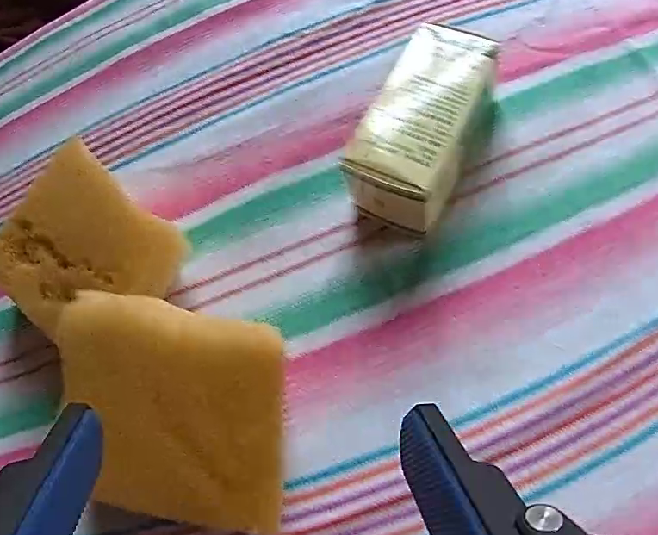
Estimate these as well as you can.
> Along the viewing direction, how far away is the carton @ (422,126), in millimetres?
164 millimetres
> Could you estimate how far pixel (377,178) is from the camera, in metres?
0.161 metres
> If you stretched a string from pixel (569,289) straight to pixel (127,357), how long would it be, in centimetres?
13.8 centimetres
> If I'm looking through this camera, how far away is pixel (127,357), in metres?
0.127 metres
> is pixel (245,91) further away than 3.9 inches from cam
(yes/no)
yes
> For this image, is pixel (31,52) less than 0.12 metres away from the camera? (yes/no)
no
